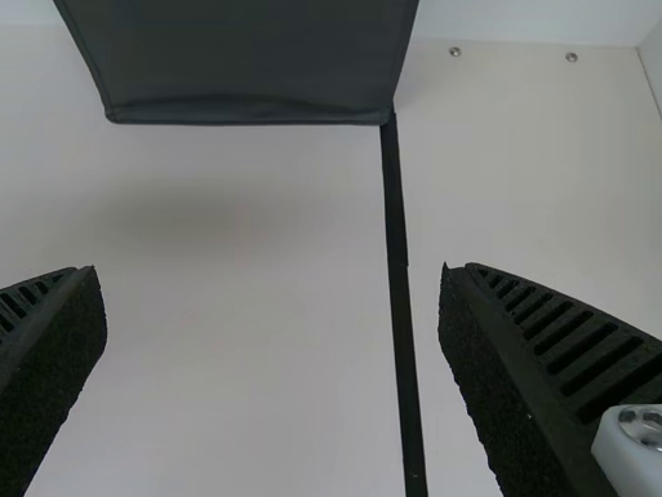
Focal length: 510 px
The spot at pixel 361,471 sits 399 mm from the camera.
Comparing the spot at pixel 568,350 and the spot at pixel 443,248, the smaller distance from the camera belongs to the spot at pixel 568,350.
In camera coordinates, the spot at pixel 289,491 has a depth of 388 mm.
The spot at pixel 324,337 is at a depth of 441 mm.
